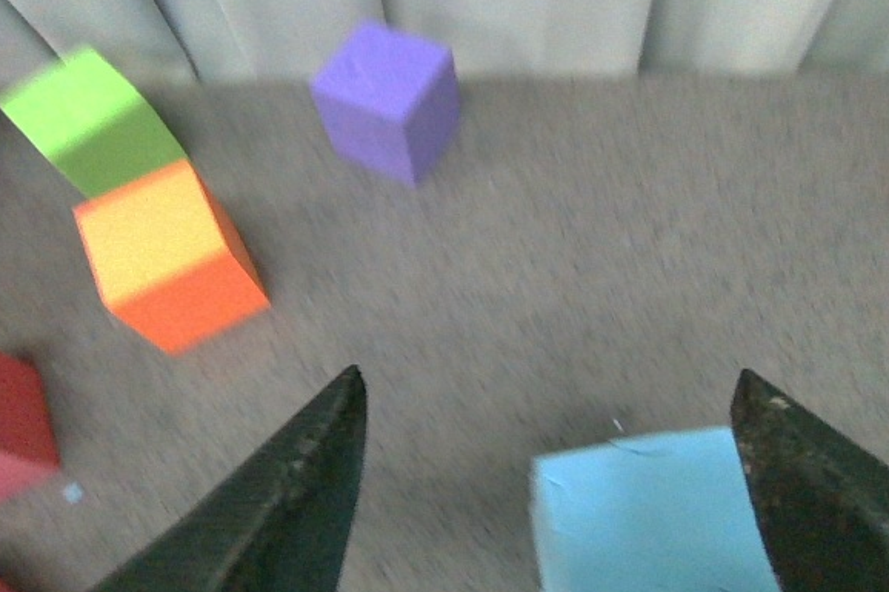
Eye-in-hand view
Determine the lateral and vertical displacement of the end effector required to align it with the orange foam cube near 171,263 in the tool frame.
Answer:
Left 15.3 centimetres, then down 6.7 centimetres.
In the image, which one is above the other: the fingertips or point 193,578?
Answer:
The fingertips.
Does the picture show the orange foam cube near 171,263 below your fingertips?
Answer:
No.
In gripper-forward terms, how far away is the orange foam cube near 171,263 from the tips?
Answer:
16.7 centimetres.
